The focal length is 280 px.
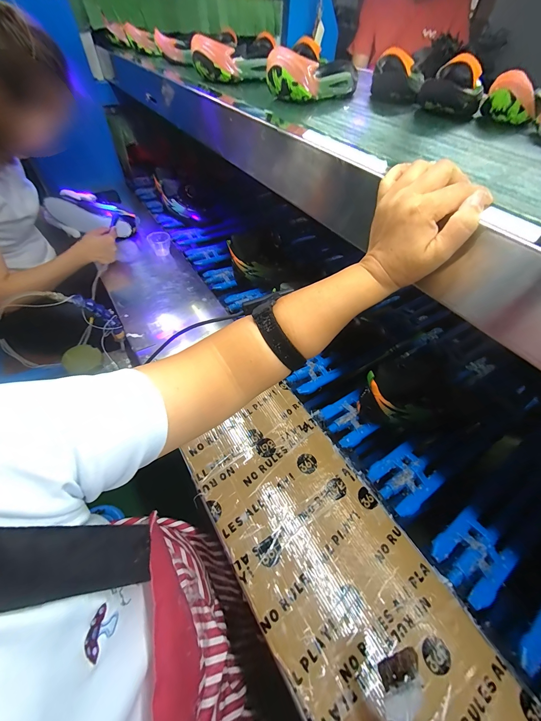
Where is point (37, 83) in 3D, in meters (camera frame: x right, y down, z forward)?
(-0.453, -0.539, 0.538)

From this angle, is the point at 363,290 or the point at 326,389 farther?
the point at 326,389

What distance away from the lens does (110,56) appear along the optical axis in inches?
35.80

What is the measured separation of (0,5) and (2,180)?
0.306 meters

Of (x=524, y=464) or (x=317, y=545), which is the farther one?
(x=524, y=464)

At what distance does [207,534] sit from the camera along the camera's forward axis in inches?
20.28

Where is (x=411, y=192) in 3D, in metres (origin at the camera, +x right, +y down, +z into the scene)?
(0.125, -0.149, 0.246)

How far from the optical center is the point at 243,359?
0.284 meters

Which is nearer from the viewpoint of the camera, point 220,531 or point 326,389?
point 220,531

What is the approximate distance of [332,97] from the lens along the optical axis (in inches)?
21.87

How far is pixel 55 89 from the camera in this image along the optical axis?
56.3 centimetres

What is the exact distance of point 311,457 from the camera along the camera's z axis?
1.576 ft

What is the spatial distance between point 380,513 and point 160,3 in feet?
5.230

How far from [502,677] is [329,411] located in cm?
40.6

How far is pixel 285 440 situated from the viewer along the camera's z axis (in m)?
0.498

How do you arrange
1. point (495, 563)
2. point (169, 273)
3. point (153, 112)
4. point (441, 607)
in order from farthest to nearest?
point (153, 112), point (169, 273), point (495, 563), point (441, 607)

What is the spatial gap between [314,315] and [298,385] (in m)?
0.365

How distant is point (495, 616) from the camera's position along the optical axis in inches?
21.49

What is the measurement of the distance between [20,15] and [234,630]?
3.885 feet

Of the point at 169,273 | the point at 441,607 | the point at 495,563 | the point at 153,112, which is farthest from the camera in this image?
the point at 153,112

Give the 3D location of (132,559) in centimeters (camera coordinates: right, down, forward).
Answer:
(-10.2, 14.6, 20.3)

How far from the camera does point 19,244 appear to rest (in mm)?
724

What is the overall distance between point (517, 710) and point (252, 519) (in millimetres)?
365
